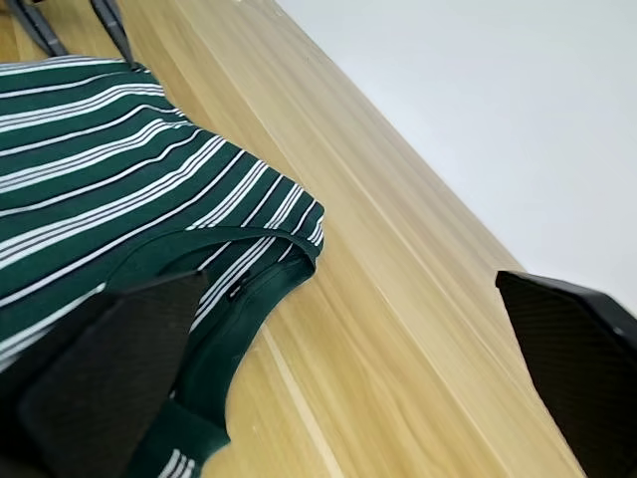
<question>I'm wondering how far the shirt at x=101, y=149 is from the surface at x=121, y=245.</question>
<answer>About 0.079 m</answer>
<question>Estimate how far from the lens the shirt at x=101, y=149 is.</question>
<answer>About 0.205 m</answer>
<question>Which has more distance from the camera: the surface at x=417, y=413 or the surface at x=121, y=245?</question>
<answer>The surface at x=417, y=413</answer>
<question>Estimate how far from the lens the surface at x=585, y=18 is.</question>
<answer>About 0.476 m</answer>
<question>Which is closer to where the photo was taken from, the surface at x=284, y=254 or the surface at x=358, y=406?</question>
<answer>The surface at x=358, y=406</answer>
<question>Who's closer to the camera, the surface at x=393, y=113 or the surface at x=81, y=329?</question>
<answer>The surface at x=81, y=329</answer>
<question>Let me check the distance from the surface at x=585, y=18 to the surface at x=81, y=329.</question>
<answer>About 0.747 m</answer>
